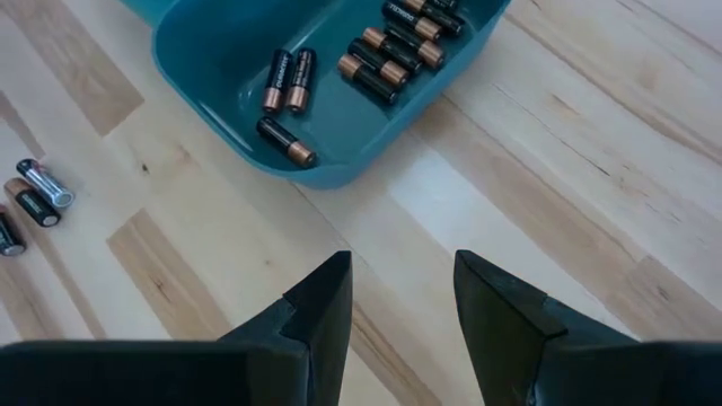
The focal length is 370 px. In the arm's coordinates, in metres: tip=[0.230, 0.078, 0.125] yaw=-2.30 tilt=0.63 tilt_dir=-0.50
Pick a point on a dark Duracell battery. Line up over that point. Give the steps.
Dark Duracell battery: pixel (385, 67)
Spot straight below the gripper: (416, 288)
Error right in the image ≈ -0.016 m
Error up in the image ≈ 0.151 m
Image right, in the arm's axes = (cos(yaw), sin(yaw)) = (cos(-2.30), sin(-2.30)) = (-0.666, -0.746)
Image up, in the arm's axes = (-sin(yaw), cos(yaw)) = (0.746, -0.666)
Move = error right * image right + error up * image up = -0.016 * (-0.666, -0.746) + 0.151 * (0.746, -0.666) = (0.123, -0.089) m
Target = tip + move = (0.230, 0.078) + (0.123, -0.089) = (0.353, -0.011) m
Distance to move = sqrt(0.123^2 + (-0.089)^2) = 0.152 m
Lined up before moving (within 0.02 m)? 0.152 >= 0.02, so no
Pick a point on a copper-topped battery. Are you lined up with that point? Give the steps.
Copper-topped battery: pixel (426, 29)
Spot straight below the gripper: (416, 288)
Error right in the image ≈ 0.014 m
Error up in the image ≈ 0.178 m
Image right, in the arm's axes = (cos(yaw), sin(yaw)) = (cos(-2.30), sin(-2.30)) = (-0.666, -0.746)
Image up, in the arm's axes = (-sin(yaw), cos(yaw)) = (0.746, -0.666)
Move = error right * image right + error up * image up = 0.014 * (-0.666, -0.746) + 0.178 * (0.746, -0.666) = (0.123, -0.129) m
Target = tip + move = (0.230, 0.078) + (0.123, -0.129) = (0.353, -0.051) m
Distance to move = sqrt(0.123^2 + (-0.129)^2) = 0.178 m
Lined up (within 0.02 m)? 0.178 >= 0.02, so no
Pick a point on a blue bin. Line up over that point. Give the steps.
Blue bin: pixel (219, 35)
Spot straight below the gripper: (416, 288)
Error right in the image ≈ -0.121 m
Error up in the image ≈ 0.161 m
Image right, in the arm's axes = (cos(yaw), sin(yaw)) = (cos(-2.30), sin(-2.30)) = (-0.666, -0.746)
Image up, in the arm's axes = (-sin(yaw), cos(yaw)) = (0.746, -0.666)
Move = error right * image right + error up * image up = -0.121 * (-0.666, -0.746) + 0.161 * (0.746, -0.666) = (0.201, -0.017) m
Target = tip + move = (0.230, 0.078) + (0.201, -0.017) = (0.431, 0.061) m
Distance to move = sqrt(0.201^2 + (-0.017)^2) = 0.202 m
Lined up before moving (within 0.02 m)? 0.202 >= 0.02, so no
